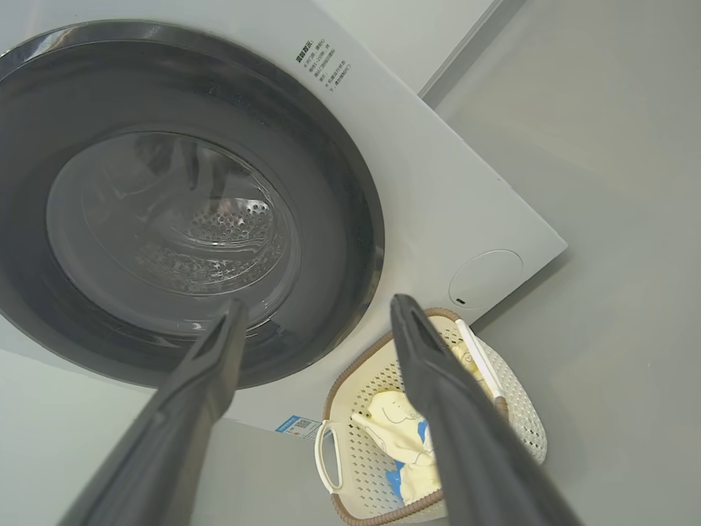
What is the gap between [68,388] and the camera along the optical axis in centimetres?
96.5

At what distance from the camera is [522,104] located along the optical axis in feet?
2.602

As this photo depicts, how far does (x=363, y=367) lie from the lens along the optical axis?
0.585 m

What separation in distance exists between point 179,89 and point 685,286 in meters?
0.569

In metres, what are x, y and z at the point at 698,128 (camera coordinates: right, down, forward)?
(0.463, -0.178, 0.496)

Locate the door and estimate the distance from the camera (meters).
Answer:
(1, 183), 0.322 meters

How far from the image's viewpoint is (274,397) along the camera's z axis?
618mm

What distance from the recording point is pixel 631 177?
0.539 metres

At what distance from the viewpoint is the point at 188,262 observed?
0.482 meters

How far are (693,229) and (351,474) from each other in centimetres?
54.2

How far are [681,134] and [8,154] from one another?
0.805 metres

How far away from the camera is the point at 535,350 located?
52.5 centimetres

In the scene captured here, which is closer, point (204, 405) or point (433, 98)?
point (204, 405)

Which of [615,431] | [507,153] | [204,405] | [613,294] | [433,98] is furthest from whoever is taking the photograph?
[433,98]

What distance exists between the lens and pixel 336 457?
539 millimetres

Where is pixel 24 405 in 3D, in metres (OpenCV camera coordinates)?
(-0.894, 0.392, 0.899)

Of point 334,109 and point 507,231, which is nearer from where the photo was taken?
point 334,109

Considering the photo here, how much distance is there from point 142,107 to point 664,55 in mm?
764
